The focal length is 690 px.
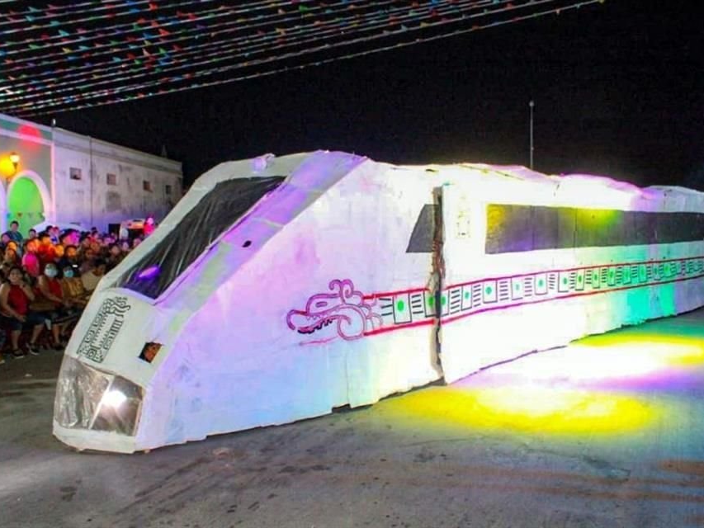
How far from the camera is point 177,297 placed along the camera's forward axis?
5.76 metres

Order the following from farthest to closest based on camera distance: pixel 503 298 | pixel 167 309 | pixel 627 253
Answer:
pixel 627 253 → pixel 503 298 → pixel 167 309

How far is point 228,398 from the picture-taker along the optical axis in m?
5.81

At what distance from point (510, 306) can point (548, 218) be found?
158 centimetres

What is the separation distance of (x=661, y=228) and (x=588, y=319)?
3.40m

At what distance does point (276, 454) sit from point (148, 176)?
84.7ft

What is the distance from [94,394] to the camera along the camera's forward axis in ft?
18.2

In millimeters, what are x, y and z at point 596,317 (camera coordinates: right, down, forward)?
(3834, 836, 10876)

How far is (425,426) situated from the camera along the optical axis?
6147 millimetres

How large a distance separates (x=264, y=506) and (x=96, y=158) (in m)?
22.5

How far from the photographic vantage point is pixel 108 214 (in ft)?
84.2

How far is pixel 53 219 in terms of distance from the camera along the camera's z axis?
2164 cm

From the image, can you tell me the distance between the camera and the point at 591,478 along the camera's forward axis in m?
4.90

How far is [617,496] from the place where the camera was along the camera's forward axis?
15.0ft

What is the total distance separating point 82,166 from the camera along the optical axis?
927 inches

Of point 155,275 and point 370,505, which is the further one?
point 155,275

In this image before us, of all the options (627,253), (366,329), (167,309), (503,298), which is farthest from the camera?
(627,253)

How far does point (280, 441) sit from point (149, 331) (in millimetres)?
1395

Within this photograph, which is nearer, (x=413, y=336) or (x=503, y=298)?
(x=413, y=336)

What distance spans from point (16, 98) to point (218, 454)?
12944 mm

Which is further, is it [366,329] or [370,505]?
[366,329]

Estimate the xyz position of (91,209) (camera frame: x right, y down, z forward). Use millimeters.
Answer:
(-9103, -1915, 24219)

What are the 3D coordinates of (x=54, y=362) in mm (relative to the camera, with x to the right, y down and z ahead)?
(-3924, 1299, 9140)
